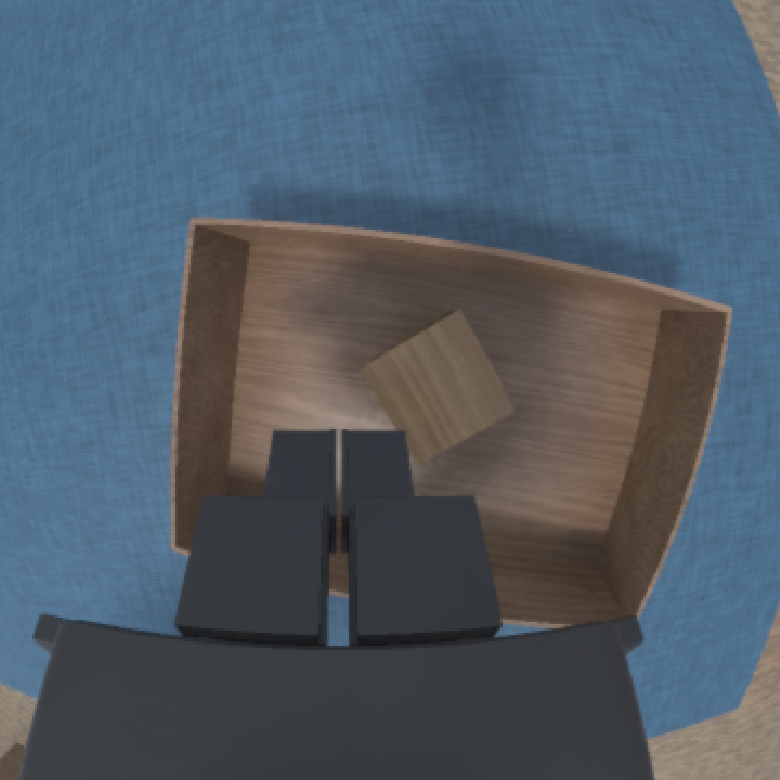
how far do the fingers have to go forward to get to the block
Answer in millimetres. Tell me briefly.
45 millimeters ahead.
Would you say the bin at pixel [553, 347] is less than 200 millimeters from the gripper's fingertips? (Y/N)
Y.
Hey, is the hand aimed at the block to within about 20 millimeters? (Y/N)
N.
Going 100 millimeters along the direction the fingers point: short of the spot at pixel [655, 3] still? (Y/N)
Y.
